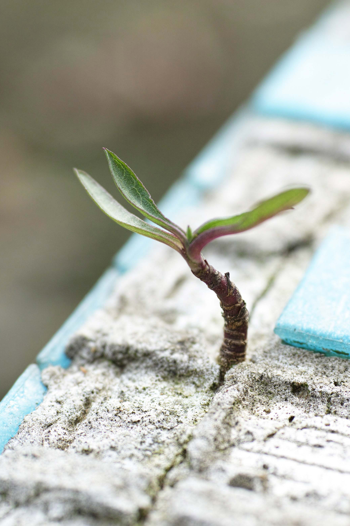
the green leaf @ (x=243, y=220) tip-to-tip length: 23 millimeters
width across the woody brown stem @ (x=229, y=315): 5 millimeters
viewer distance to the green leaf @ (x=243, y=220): 120 millimeters
